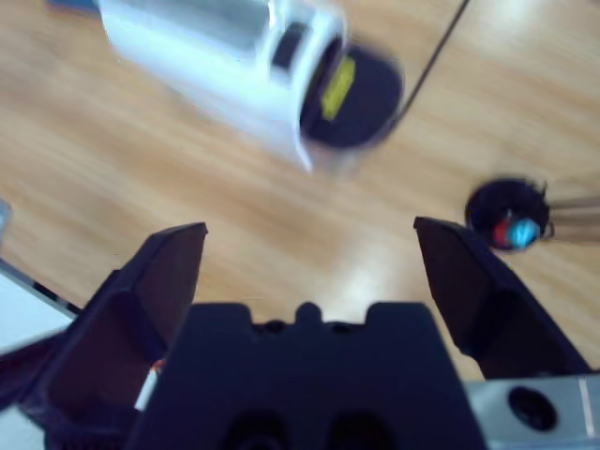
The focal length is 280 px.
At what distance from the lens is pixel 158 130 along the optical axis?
0.442m

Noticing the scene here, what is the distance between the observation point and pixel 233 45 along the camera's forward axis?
21.1cm

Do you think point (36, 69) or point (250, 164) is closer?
point (250, 164)

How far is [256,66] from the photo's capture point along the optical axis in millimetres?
212

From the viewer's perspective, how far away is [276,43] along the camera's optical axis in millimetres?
205

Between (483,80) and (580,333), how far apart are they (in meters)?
0.392

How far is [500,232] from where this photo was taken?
36.4cm

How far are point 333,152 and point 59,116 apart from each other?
1.645ft

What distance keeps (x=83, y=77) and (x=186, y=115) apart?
196 mm

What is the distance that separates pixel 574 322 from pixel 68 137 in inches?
33.09

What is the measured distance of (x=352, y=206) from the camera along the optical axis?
41.8 centimetres

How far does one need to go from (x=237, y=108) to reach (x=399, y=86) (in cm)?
15.0

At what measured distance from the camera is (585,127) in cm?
38.1

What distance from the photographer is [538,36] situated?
0.383 metres

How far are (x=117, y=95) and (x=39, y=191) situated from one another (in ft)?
0.708

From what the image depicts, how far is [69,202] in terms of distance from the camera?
0.462 metres

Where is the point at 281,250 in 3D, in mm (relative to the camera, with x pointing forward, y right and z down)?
(430, -40, 19)

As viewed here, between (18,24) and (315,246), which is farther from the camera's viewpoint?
(18,24)

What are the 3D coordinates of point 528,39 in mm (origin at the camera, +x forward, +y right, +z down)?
(385, 315, -284)

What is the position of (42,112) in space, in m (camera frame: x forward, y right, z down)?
(0.461, -0.454, -0.216)
